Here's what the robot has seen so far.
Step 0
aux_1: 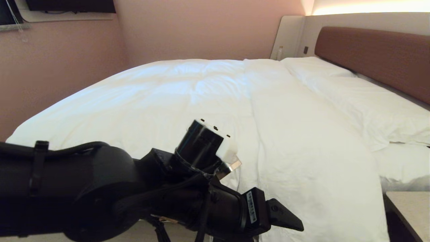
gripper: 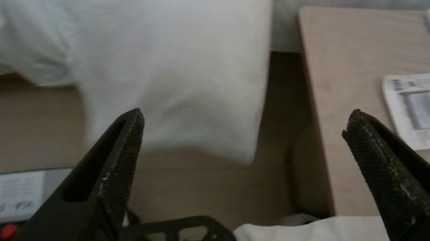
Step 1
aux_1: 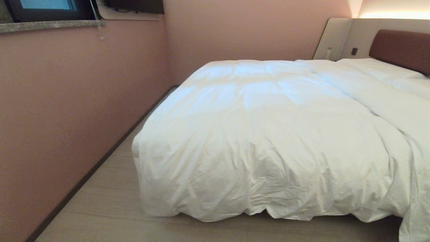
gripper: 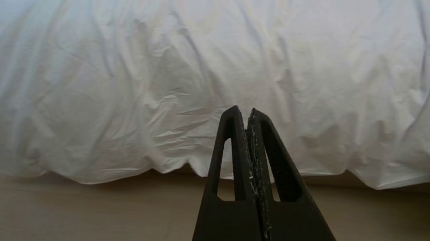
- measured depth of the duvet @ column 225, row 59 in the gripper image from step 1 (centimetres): 56.5
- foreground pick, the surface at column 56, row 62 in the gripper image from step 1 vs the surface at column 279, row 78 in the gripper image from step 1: surface at column 279, row 78 in the gripper image from step 1
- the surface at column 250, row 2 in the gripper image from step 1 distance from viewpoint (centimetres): 60.6
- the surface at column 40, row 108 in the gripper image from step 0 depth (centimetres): 92.5
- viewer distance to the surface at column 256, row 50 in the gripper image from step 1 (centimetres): 55.6
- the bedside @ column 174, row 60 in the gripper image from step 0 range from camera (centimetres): 50.0
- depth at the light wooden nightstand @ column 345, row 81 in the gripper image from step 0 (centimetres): 45.8
